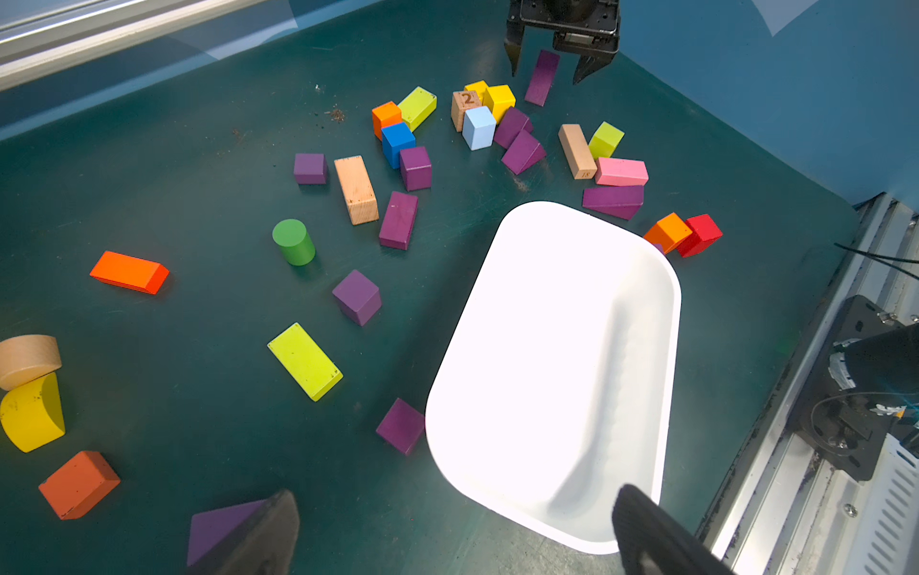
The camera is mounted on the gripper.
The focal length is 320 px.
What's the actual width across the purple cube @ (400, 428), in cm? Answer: 2.9 cm.
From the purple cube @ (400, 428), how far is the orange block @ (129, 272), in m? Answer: 0.270 m.
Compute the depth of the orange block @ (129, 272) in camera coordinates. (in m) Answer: 0.279 m.
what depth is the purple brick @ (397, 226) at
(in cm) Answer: 32.6 cm.
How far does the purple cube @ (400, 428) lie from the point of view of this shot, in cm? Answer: 24.1 cm.
